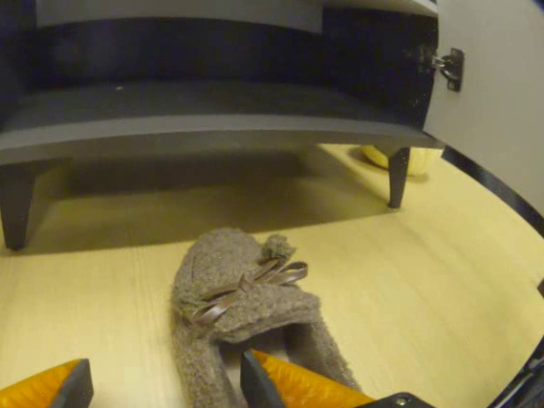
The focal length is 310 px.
**Pick the farther one: the point at [334, 266] or the shoe cabinet seen at [193, 135].**
My answer is the point at [334, 266].

**distance from the floor seen at [21, 312] to the shoe cabinet seen at [193, 135]?**
About 193 mm.

**Tell me how far into the scene the floor seen at [21, 312] sits, measured from the camera.**
Estimated at 149 mm.

